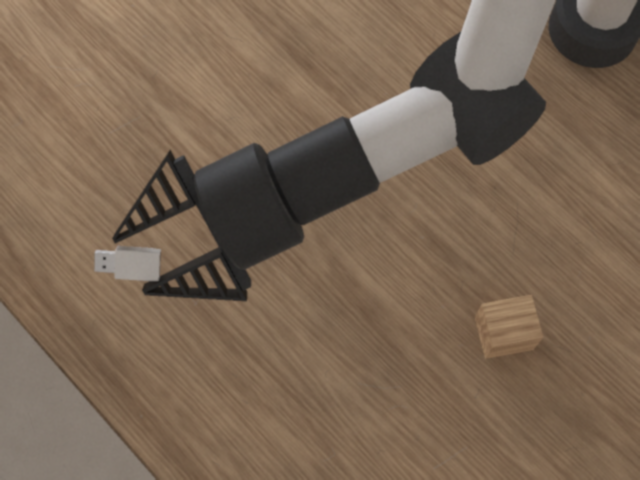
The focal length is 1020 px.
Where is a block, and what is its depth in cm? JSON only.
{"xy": [508, 326], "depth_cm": 67.4}
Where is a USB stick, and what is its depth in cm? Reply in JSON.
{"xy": [130, 263], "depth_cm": 59.1}
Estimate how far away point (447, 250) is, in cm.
72.7
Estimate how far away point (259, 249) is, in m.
0.569
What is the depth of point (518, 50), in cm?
53.0
